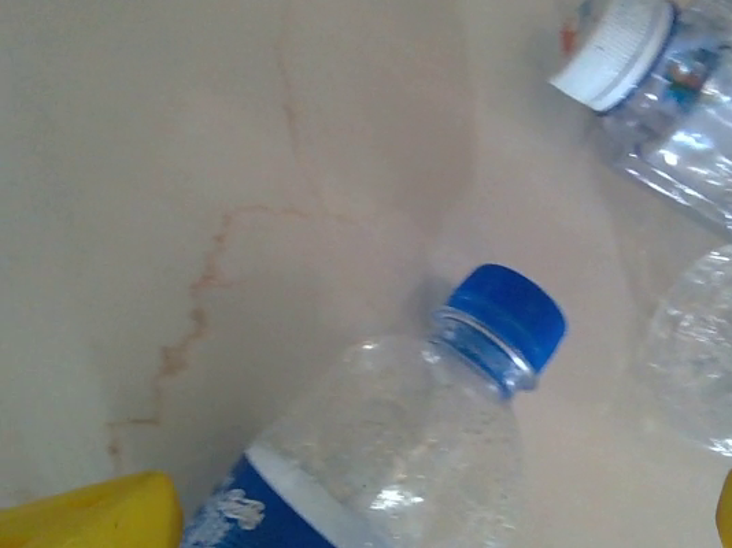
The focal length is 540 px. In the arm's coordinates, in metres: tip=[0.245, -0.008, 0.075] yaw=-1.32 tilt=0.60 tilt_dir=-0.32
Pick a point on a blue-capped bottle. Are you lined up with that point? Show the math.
Blue-capped bottle: at (365, 514)
Spot straight below the gripper: (429, 483)
Offset right in the picture ≈ -0.013 m
Offset up in the picture ≈ -0.004 m
Picture right, in the arm's axes = (cos(yaw), sin(yaw)) = (cos(-1.32), sin(-1.32)) = (0.248, -0.969)
Picture up, in the arm's axes = (-sin(yaw), cos(yaw)) = (0.969, 0.248)
Move = offset right · picture right + offset up · picture up = -0.013 · (0.248, -0.969) + (-0.004) · (0.969, 0.248) = (-0.007, 0.012) m
Target = tip + move = (0.245, -0.008) + (-0.007, 0.012) = (0.238, 0.004) m
Distance to move = √((-0.007)² + 0.012²) = 0.014 m
Lined up (within 0.02 m)? 0.014 < 0.02, so yes
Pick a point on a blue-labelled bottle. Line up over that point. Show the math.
Blue-labelled bottle: at (731, 110)
Spot straight below the gripper: (429, 483)
Offset right in the picture ≈ 0.082 m
Offset up in the picture ≈ 0.082 m
Picture right, in the arm's axes = (cos(yaw), sin(yaw)) = (cos(-1.32), sin(-1.32)) = (0.248, -0.969)
Picture up, in the arm's axes = (-sin(yaw), cos(yaw)) = (0.969, 0.248)
Move = offset right · picture right + offset up · picture up = 0.082 · (0.248, -0.969) + 0.082 · (0.969, 0.248) = (0.100, -0.059) m
Target = tip + move = (0.245, -0.008) + (0.100, -0.059) = (0.345, -0.067) m
Distance to move = √(0.100² + (-0.059)²) = 0.116 m
Lined up before moving (within 0.02 m)? 0.116 ≥ 0.02, so no
